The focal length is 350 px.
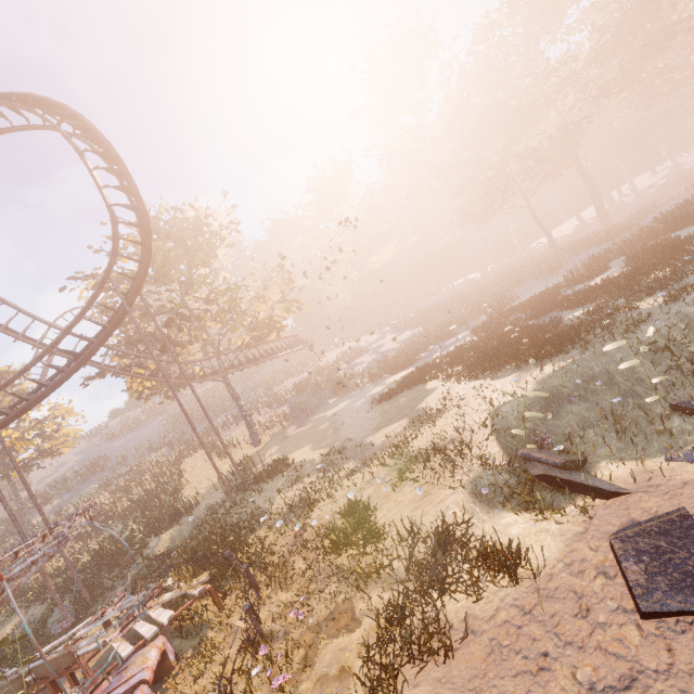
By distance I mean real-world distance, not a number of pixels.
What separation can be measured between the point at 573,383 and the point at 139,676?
1177 centimetres

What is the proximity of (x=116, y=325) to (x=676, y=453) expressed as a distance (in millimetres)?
19966

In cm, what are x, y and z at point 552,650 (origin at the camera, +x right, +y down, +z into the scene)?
(258, 380, 436)

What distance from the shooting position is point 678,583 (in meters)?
4.24

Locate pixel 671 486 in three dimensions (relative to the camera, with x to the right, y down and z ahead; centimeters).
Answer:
(531, 228, 567)

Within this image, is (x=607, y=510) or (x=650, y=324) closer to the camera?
(x=607, y=510)

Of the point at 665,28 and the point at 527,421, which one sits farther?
the point at 665,28

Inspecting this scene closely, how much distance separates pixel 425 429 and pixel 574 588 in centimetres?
753

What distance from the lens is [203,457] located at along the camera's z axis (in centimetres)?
3219

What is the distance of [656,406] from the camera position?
794cm

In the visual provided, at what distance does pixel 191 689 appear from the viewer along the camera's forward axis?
666 centimetres

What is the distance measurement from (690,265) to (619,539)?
41.3 ft

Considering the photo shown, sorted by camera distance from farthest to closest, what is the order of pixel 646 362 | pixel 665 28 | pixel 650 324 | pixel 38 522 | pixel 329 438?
1. pixel 665 28
2. pixel 38 522
3. pixel 329 438
4. pixel 650 324
5. pixel 646 362

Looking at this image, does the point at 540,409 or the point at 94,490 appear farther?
the point at 94,490

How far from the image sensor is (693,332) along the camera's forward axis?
940 centimetres

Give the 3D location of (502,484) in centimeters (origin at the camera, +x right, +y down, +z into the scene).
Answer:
(345, 304, 768)

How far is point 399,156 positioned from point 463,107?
10920 mm

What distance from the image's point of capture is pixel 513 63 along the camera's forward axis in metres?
45.6

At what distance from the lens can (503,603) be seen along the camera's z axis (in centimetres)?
531

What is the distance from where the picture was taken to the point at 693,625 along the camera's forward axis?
3.84 m

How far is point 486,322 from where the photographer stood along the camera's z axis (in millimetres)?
26375

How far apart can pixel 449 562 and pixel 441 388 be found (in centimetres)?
1039

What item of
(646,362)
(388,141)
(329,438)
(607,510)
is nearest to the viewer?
(607,510)
